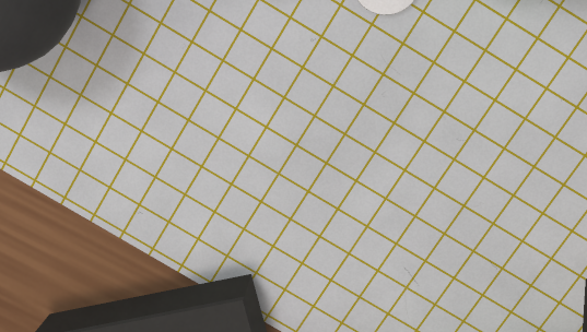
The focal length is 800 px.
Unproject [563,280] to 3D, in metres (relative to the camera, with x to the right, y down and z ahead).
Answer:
(0.093, 0.039, 0.277)

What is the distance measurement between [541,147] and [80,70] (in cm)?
15.6

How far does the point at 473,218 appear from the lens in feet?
0.896

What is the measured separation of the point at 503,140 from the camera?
265 mm

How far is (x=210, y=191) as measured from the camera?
0.908 ft

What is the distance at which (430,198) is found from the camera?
0.893 ft

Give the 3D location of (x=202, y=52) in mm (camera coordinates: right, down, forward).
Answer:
(-30, -37, 264)

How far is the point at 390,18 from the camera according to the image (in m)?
0.257

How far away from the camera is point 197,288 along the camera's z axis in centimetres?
28.2

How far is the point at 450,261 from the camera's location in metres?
0.278

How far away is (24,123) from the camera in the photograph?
27.5 cm

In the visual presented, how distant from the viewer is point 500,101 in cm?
26.2

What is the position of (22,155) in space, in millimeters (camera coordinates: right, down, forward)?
(-94, -4, 278)
